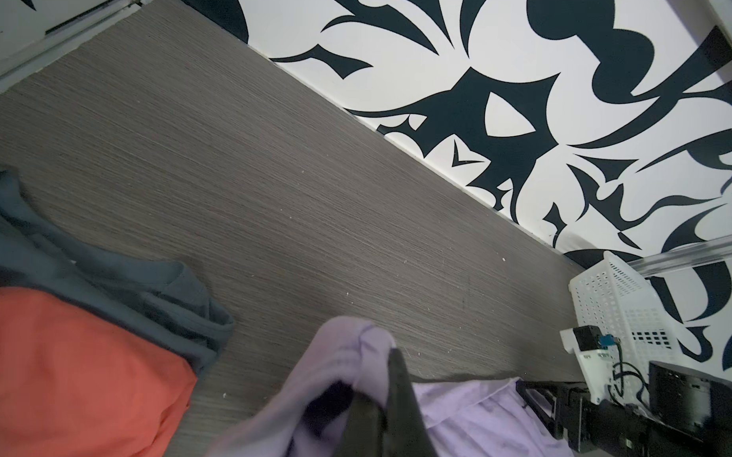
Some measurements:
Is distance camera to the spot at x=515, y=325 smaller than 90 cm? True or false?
true

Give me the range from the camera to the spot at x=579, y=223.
62.4 cm

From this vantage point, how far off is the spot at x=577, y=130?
45.1 cm

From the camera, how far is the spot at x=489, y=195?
61.4 cm

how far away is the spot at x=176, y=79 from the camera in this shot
35.3 cm

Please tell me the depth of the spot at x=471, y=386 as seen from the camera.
38.8 cm

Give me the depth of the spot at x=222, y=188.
33.1 cm

